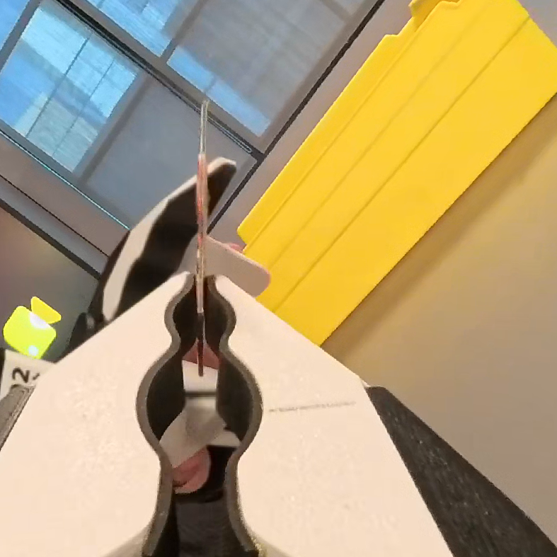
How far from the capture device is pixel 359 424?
0.291ft

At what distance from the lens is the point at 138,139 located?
2977mm

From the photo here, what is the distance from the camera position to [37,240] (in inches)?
59.61

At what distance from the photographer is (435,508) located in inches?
2.97

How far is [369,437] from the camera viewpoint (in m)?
0.087
